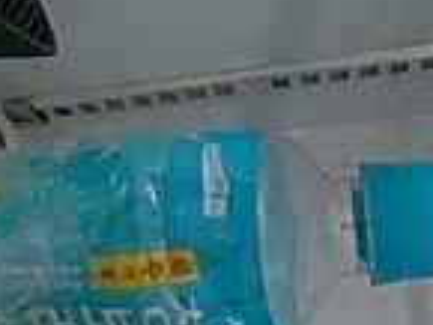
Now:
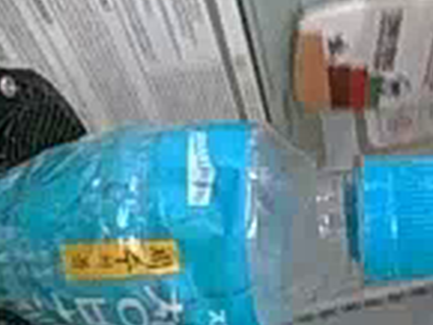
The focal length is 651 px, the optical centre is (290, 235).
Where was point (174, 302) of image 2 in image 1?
moved
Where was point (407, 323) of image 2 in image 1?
out of view
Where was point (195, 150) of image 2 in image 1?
moved
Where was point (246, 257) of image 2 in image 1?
moved
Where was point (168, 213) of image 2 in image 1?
moved
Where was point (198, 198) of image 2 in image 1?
moved
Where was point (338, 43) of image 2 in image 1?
out of view
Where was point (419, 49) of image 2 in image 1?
out of view
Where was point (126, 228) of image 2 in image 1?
moved
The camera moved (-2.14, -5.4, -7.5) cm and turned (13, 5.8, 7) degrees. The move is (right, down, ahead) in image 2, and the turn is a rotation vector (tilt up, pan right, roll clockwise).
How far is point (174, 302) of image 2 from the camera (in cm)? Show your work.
In image 1: it moved, so can't triangulate
Estimated depth: about 11.1 cm
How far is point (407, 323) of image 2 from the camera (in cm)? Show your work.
In image 1: out of view, so can't triangulate
Estimated depth: about 40.4 cm
